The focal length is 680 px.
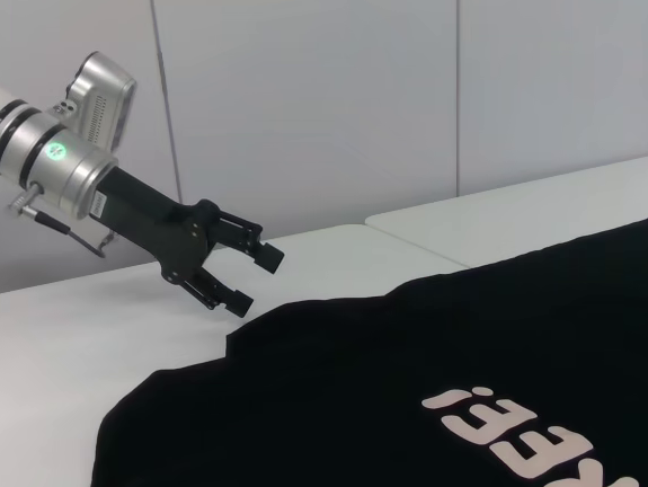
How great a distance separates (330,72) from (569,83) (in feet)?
1.26

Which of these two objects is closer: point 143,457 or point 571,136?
point 143,457

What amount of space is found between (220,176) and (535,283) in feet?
1.34

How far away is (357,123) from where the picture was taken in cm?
89.7

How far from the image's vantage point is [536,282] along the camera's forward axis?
636 mm

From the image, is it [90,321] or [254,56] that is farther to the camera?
[254,56]

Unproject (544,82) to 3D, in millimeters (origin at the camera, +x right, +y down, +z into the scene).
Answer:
(322, -234, 992)

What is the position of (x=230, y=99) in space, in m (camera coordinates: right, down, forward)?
(-0.112, -0.173, 0.826)

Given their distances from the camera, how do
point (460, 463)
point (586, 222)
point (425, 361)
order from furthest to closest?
point (586, 222)
point (425, 361)
point (460, 463)

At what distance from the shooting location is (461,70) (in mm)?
934

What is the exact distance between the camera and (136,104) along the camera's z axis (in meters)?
0.79

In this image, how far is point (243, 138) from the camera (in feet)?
2.77

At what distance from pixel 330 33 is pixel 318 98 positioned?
0.08 m

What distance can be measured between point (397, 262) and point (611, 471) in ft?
1.24

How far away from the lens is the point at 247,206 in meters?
0.87

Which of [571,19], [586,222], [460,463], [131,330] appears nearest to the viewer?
[460,463]

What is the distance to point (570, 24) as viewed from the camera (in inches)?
38.54

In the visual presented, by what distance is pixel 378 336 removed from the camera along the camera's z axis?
1.771 ft

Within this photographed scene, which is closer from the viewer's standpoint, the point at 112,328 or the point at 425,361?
the point at 425,361

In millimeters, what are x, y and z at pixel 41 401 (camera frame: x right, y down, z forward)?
(-200, 112, 493)

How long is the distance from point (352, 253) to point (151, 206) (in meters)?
0.27

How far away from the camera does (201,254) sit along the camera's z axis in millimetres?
561

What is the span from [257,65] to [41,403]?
48.4cm
